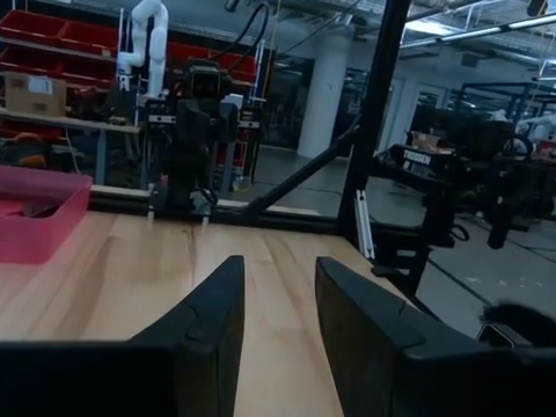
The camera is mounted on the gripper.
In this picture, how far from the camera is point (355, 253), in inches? 29.5 inches.
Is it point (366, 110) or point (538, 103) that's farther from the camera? Point (538, 103).
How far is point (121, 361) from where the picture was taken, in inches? 1.3 inches.
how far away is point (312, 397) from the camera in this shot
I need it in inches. 13.8 inches.
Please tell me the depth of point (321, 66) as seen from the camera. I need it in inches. 204.2 inches.
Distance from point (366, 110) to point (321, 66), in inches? 187.8 inches.
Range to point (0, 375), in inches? 1.3 inches.
